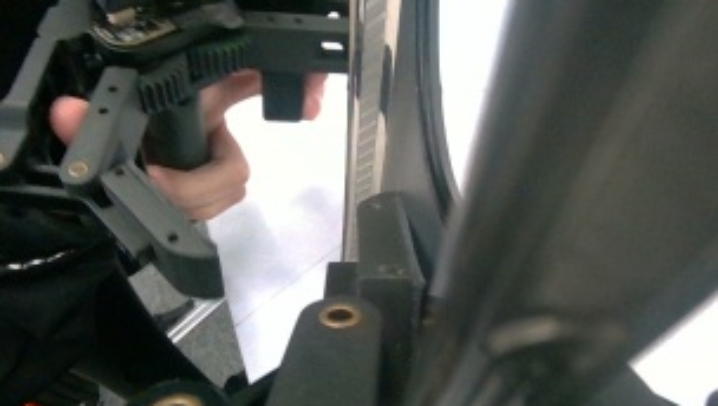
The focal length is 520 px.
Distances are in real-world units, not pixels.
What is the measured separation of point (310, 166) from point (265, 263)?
0.242 feet

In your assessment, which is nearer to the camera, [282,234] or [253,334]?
[253,334]

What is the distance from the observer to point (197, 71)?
0.634 ft

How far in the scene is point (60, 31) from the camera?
0.184 metres

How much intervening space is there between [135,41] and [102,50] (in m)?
0.012

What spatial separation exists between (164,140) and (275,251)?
0.115 metres

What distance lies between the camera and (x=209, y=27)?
192 mm

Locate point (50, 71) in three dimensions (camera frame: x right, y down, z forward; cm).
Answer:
(-10.9, -4.6, 18.2)

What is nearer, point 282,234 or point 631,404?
point 631,404

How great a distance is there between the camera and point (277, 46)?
0.199m

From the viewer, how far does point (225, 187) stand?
0.233 meters

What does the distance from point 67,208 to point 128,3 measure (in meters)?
0.076

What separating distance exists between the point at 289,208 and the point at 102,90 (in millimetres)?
174

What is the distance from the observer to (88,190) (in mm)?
151

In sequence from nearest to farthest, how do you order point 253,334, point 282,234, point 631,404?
point 631,404 < point 253,334 < point 282,234

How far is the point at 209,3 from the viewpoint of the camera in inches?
7.85

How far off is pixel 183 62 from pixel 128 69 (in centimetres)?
2.0

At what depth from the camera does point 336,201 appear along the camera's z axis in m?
0.314

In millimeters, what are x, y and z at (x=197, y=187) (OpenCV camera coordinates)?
(-70, -7, 223)

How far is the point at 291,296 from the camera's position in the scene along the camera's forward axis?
11.27 inches

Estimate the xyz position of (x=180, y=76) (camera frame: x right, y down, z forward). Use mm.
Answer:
(-65, -46, 187)

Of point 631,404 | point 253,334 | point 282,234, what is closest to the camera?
point 631,404
